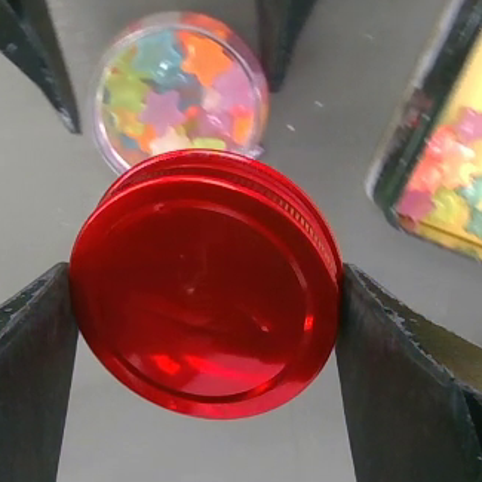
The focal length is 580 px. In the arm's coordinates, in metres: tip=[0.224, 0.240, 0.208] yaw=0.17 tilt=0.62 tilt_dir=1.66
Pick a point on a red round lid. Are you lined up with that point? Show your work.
Red round lid: pixel (205, 269)
Spot straight below the gripper: (209, 279)
Gap right in the image: about -0.001 m
Gap up in the image: about 0.009 m
Image right, in the arm's axes = (cos(yaw), sin(yaw)) = (cos(0.17), sin(0.17)) = (0.986, 0.169)
Image up, in the arm's axes = (-sin(yaw), cos(yaw)) = (-0.169, 0.986)
Move = gap right * image right + gap up * image up = -0.001 * (0.986, 0.169) + 0.009 * (-0.169, 0.986) = (-0.003, 0.009) m
Target = tip + move = (0.224, 0.240) + (-0.003, 0.009) = (0.221, 0.249) m
Length of the move = sqrt((-0.003)^2 + 0.009^2) = 0.009 m
Lined up (within 0.02 m)? 0.009 < 0.02, so yes
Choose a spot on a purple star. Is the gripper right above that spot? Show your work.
Purple star: pixel (159, 113)
Spot straight below the gripper: (209, 279)
Gap right in the image: about -0.017 m
Gap up in the image: about 0.028 m
Image right, in the arm's axes = (cos(yaw), sin(yaw)) = (cos(0.17), sin(0.17)) = (0.986, 0.169)
Image up, in the arm's axes = (-sin(yaw), cos(yaw)) = (-0.169, 0.986)
Move = gap right * image right + gap up * image up = -0.017 * (0.986, 0.169) + 0.028 * (-0.169, 0.986) = (-0.021, 0.025) m
Target = tip + move = (0.224, 0.240) + (-0.021, 0.025) = (0.203, 0.265) m
Length of the move = sqrt((-0.021)^2 + 0.025^2) = 0.033 m
Lined up (within 0.02 m)? 0.033 >= 0.02, so no
